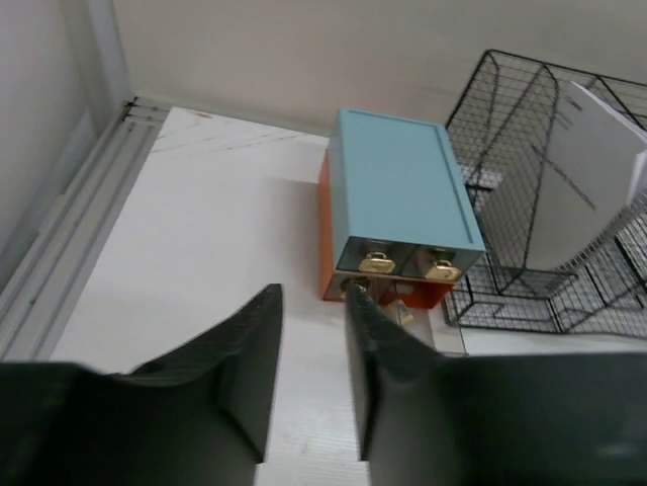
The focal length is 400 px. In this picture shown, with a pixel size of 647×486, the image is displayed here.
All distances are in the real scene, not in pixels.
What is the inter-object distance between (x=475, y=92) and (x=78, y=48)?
2.220 ft

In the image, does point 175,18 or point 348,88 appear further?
point 348,88

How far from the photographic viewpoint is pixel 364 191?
461mm

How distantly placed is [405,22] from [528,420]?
67.6 centimetres

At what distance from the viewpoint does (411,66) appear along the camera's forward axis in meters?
0.65

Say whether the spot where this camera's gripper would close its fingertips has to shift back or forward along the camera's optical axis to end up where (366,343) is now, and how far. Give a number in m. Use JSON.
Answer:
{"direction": "back", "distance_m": 0.062}

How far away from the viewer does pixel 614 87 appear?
657 millimetres

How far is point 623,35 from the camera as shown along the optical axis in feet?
1.96

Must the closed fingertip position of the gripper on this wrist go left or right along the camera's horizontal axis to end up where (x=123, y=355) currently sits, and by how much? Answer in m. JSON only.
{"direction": "left", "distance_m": 0.218}

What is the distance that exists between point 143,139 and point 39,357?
1.248ft

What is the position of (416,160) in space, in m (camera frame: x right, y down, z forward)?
(0.118, -0.115, 0.518)

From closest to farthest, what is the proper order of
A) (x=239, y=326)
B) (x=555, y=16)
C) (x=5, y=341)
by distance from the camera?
(x=239, y=326), (x=5, y=341), (x=555, y=16)

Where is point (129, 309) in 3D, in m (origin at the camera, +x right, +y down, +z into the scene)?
(-0.234, 0.072, 0.468)

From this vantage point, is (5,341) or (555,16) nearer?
(5,341)

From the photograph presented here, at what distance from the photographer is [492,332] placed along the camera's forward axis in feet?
1.84

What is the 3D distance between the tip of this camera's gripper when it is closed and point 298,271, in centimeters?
40.3

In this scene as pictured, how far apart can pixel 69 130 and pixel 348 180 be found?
0.53 meters

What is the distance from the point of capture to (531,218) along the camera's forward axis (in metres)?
0.55

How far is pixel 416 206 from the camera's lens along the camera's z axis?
467mm

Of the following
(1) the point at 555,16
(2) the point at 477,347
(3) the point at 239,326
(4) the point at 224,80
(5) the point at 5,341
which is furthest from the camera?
(4) the point at 224,80

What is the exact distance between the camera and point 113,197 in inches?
22.45

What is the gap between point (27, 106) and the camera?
55.4 centimetres

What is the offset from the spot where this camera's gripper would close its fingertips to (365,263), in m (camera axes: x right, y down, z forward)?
(0.049, 0.001, 0.290)

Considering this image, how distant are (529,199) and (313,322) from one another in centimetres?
35.3

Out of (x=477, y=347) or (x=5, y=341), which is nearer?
(x=5, y=341)

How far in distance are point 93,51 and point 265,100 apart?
0.31 meters

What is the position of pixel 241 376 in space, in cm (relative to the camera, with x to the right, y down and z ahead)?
(-1.7, 2.5, 7.8)
